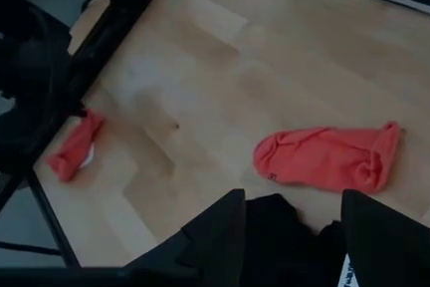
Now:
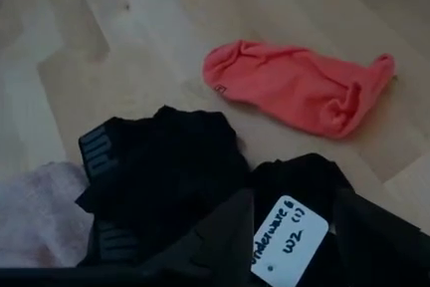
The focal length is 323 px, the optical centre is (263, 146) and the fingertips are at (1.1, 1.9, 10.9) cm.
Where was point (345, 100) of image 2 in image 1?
[371, 162]
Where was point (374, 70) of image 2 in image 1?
[385, 136]
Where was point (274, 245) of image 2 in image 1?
out of view
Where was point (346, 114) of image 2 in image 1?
[375, 171]
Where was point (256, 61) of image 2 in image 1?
[292, 147]
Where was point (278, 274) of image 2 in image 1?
out of view
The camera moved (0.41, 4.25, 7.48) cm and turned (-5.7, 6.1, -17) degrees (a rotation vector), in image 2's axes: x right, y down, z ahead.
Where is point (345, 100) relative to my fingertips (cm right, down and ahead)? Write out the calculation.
In image 1: (371, 162)
Lens distortion: small
With the camera's turn undone = (371, 162) rotated by (5.7, -6.1, 17) degrees = (330, 155)
Disparity in y = 155 - 100 = 55 px
Pixels from centre = 155 - 146 = 9 px
Depth = (focal length * move down - pixels from centre * move ahead) / disparity = (323 * 4.25 - 9 * 7.48) / 55 = (1372.75 - 67.32) / 55 = 1305.43 / 55 = 23.7 cm
Right of the camera = (x - centre x) * depth / focal length = (345 - 263) * 23.7 / 323 = 6.0 cm
Down from the camera = (y - centre y) * depth / focal length = (100 - 146) * 23.7 / 323 = -3.4 cm
From the fingertips = (right, down, depth) - fingertips = (6.0, -3.4, 23.7) - (1.1, 1.9, 10.9) = (4.9, -5.3, 12.8) cm
Between the fingers? no
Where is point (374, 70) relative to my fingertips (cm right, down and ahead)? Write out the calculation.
In image 1: (385, 136)
Lens distortion: small
With the camera's turn undone = (385, 136) rotated by (5.7, -6.1, 17) degrees = (350, 135)
Disparity in y = 135 - 70 = 65 px
Pixels from centre = 135 - 146 = -11 px
Depth = (focal length * move down - pixels from centre * move ahead) / disparity = (323 * 4.25 - (-11) * 7.48) / 65 = (1372.75 - (-82.28)) / 65 = 1455.03 / 65 = 22.4 cm
Right of the camera = (x - centre x) * depth / focal length = (374 - 263) * 22.4 / 323 = 7.7 cm
Down from the camera = (y - centre y) * depth / focal length = (70 - 146) * 22.4 / 323 = -5.3 cm
From the fingertips = (right, down, depth) - fingertips = (7.7, -5.3, 22.4) - (1.1, 1.9, 10.9) = (6.6, -7.2, 11.5) cm
Between the fingers? no
